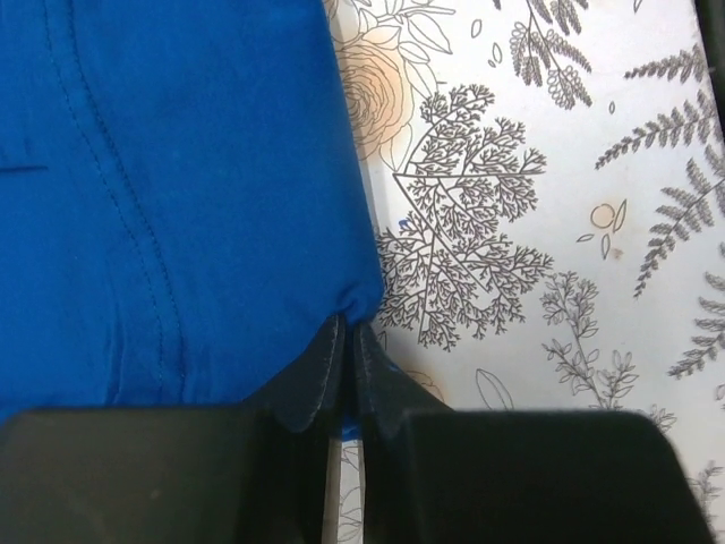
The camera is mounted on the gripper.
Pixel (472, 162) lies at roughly 0.144m from the camera.
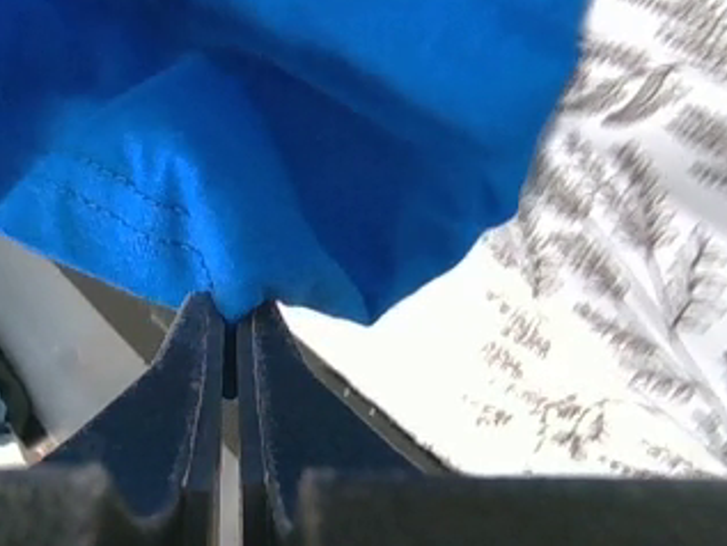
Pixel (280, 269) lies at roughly 0.145m from the camera.
